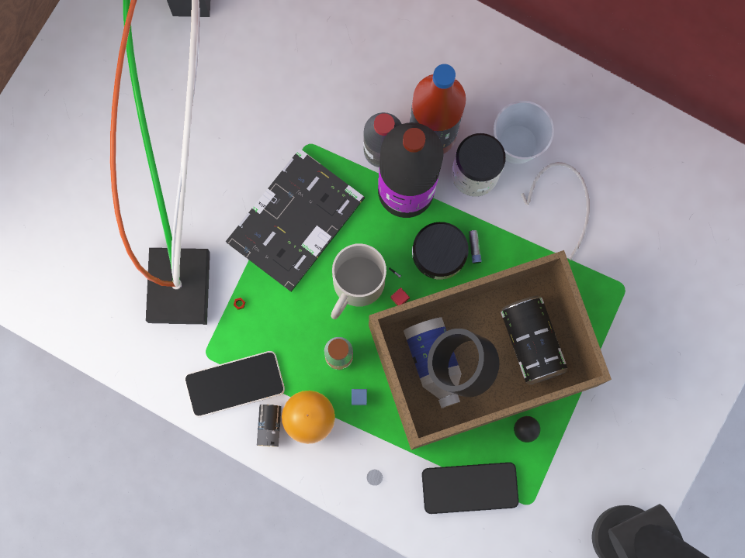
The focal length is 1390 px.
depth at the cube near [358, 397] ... 2.09 metres
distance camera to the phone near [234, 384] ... 2.10 metres
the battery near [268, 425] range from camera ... 2.07 metres
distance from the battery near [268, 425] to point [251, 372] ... 0.09 metres
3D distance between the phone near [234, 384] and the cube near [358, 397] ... 0.19 metres
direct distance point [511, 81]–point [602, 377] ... 0.50 metres
